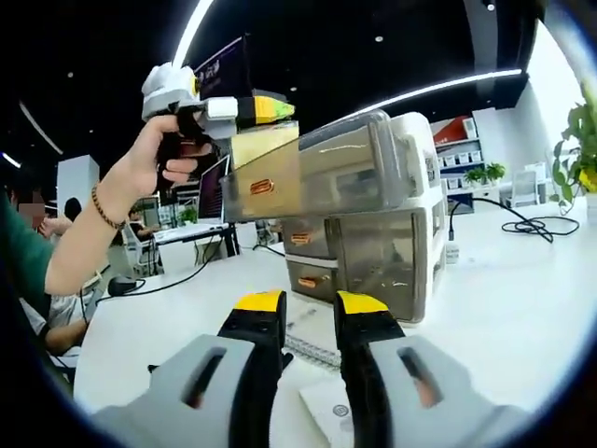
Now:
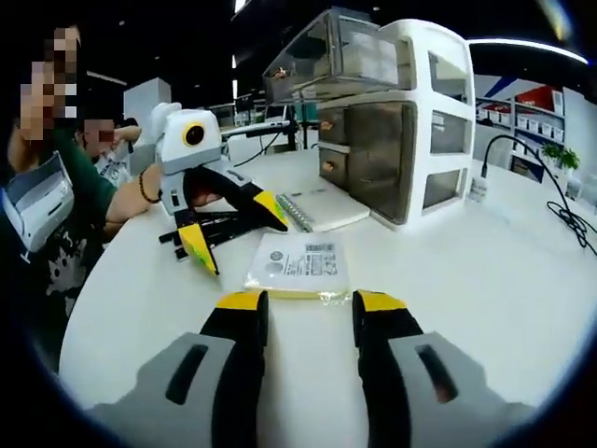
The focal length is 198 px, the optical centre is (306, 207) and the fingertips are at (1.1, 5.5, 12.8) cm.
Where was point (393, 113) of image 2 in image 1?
[394, 218]
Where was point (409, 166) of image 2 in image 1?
[424, 269]
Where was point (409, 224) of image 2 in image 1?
[426, 316]
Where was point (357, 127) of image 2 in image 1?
[346, 237]
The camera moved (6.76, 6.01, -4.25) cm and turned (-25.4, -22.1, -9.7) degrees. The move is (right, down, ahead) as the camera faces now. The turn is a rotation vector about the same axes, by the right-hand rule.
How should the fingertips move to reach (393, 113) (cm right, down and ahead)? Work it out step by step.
Same point in image 1: (394, 218)
Lens distortion: large, but it has little effect on this depth
Corrected for the turn = (394, 218) rotated by (25.4, 22.1, 9.7) degrees = (528, 144)
Parallax in x = 528 − 393 = 135 px
Pixels from centre = 528 − 306 = 222 px
Depth = (focal length × move right − pixels from centre × move ahead) ÷ parallax = (198 × 6.76 − 222 × (-4.25)) ÷ 135 = (1338.48 − (-943.5)) ÷ 135 = 2281.98 ÷ 135 = 16.9 cm
Right of the camera ≈ 8.7 cm
Down from the camera ≈ -9.5 cm
Offset = (right, down, depth) − fingertips = (8.7, -9.5, 16.9) − (1.1, 5.5, 12.8) = (7.6, -15.0, 4.1) cm
If I closed now, would that point be between the fingertips? no
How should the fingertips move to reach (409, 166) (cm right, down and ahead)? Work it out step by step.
Same point in image 1: (424, 269)
Lens distortion: large, but it has little effect on this depth
Corrected for the turn = (424, 269) rotated by (25.4, 22.1, 9.7) degrees = (540, 217)
Parallax in x = 540 − 409 = 131 px
Pixels from centre = 540 − 306 = 234 px
Depth = (focal length × move right − pixels from centre × move ahead) ÷ parallax = (198 × 6.76 − 234 × (-4.25)) ÷ 131 = (1338.48 − (-994.5)) ÷ 131 = 2332.98 ÷ 131 = 17.8 cm
Right of the camera ≈ 10.5 cm
Down from the camera ≈ -4.1 cm
Offset = (right, down, depth) − fingertips = (10.5, -4.1, 17.8) − (1.1, 5.5, 12.8) = (9.4, -9.6, 5.0) cm
If I closed now, would that point be between the fingertips? no
